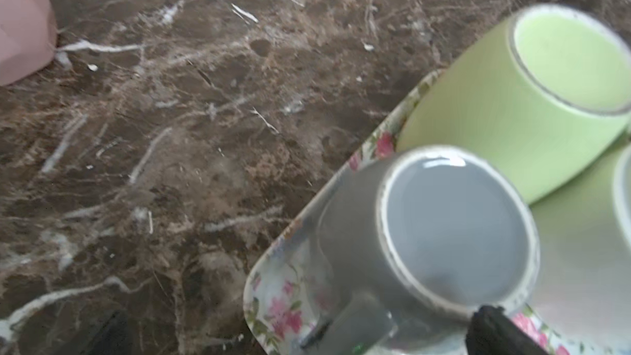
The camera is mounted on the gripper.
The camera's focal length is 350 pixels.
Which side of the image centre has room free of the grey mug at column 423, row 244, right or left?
Left

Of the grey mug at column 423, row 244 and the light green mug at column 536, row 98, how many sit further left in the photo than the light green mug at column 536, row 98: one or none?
One

